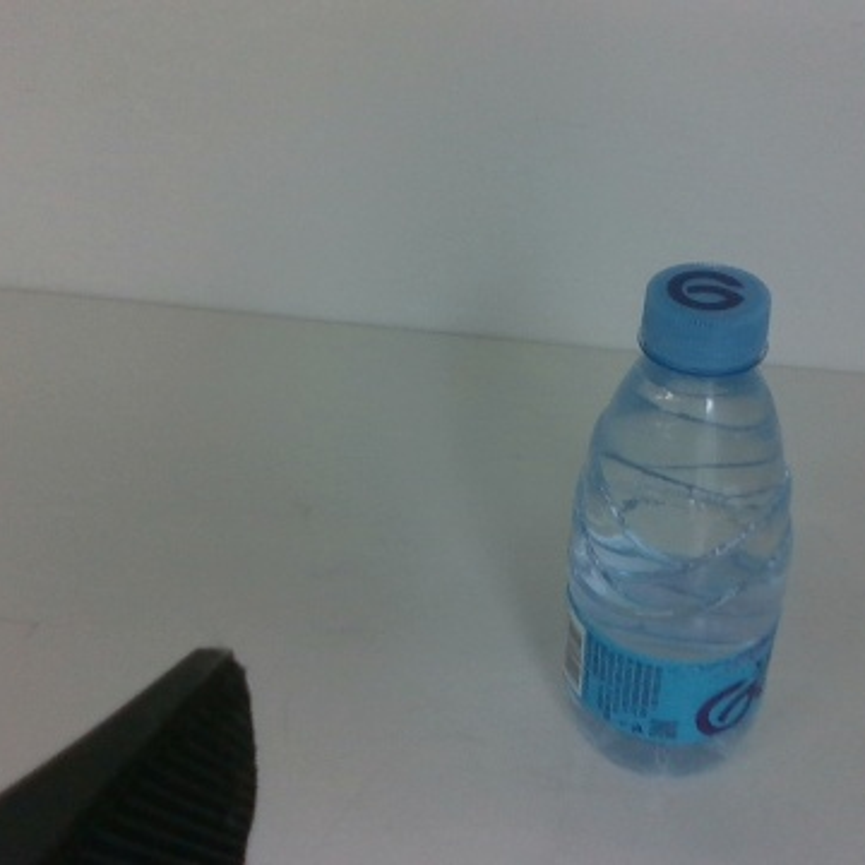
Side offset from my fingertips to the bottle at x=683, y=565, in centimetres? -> 3.7 right
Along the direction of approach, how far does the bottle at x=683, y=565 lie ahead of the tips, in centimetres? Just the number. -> 15.7
